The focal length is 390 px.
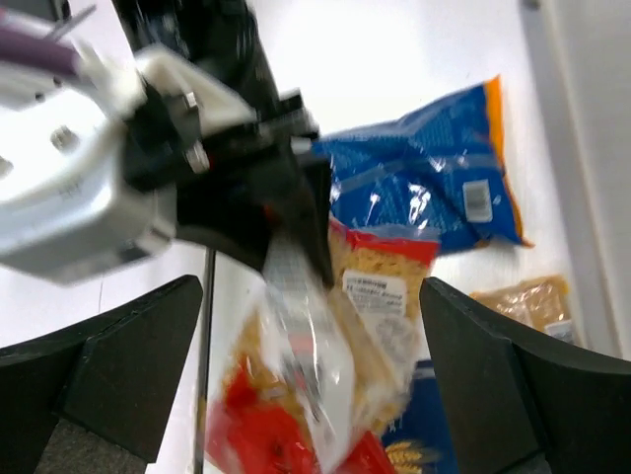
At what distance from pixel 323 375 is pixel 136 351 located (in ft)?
0.331

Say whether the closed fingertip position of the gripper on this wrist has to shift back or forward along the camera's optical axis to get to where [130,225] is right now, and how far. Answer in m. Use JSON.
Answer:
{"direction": "back", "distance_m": 0.060}

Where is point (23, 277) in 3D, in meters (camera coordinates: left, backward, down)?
(0.426, -0.541, 0.062)

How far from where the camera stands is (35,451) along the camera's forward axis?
0.069 m

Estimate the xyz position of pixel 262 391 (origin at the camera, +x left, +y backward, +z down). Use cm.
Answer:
(3.1, -19.4, 7.9)

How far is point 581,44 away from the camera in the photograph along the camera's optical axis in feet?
1.157

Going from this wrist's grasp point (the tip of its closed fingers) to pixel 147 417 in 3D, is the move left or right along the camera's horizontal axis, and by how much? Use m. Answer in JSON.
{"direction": "left", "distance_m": 0.043}

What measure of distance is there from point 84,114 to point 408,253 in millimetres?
233

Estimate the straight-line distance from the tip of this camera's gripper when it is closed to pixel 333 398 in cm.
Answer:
6.6

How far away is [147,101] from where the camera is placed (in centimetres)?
8.9

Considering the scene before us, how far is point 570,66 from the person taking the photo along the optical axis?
352 millimetres

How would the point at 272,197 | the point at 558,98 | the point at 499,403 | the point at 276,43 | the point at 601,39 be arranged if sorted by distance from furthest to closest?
the point at 276,43 > the point at 558,98 > the point at 601,39 > the point at 272,197 > the point at 499,403

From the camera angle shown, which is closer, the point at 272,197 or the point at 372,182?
the point at 272,197

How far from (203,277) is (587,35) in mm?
475

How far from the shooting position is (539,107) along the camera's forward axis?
1.376ft

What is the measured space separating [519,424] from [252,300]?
1.346ft

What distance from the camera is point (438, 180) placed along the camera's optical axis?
372 mm

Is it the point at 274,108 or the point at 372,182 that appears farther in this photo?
the point at 372,182

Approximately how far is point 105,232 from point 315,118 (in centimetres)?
41.2

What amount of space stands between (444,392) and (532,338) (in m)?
0.044

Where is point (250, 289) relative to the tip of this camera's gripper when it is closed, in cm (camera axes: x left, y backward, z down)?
(8.2, -31.7, 4.8)

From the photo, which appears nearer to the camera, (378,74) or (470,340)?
(470,340)

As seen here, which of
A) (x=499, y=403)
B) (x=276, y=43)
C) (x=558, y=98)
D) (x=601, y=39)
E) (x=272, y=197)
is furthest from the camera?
(x=276, y=43)

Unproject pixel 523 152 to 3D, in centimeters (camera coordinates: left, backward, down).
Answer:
(-21.6, -41.7, -8.9)

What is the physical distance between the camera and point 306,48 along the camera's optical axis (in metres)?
0.487

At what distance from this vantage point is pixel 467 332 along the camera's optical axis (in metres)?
0.100

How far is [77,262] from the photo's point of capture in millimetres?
98
